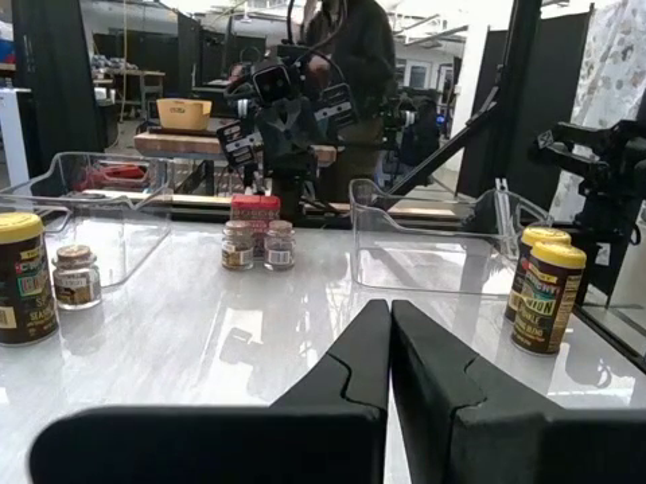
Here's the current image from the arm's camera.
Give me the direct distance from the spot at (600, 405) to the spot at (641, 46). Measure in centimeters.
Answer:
244.9
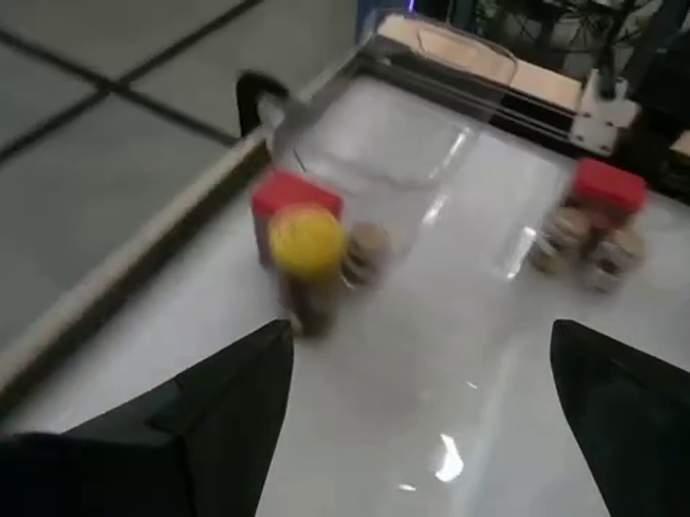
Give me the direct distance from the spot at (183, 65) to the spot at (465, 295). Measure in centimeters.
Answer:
204.2
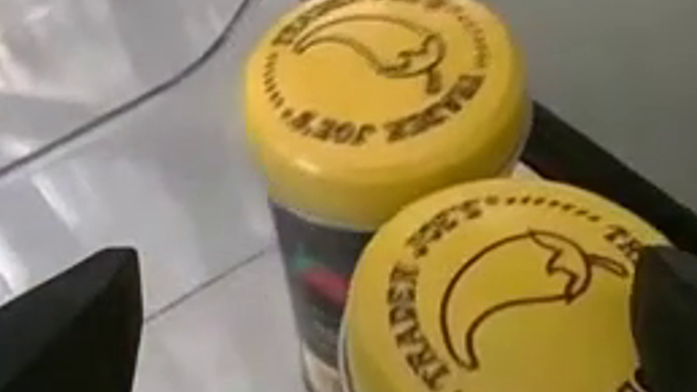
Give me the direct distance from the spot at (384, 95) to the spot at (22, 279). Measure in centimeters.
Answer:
15.4
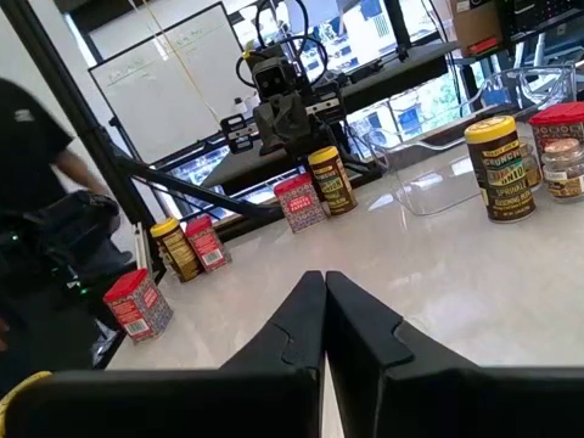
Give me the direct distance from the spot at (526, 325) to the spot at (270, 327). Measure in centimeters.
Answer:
30.1
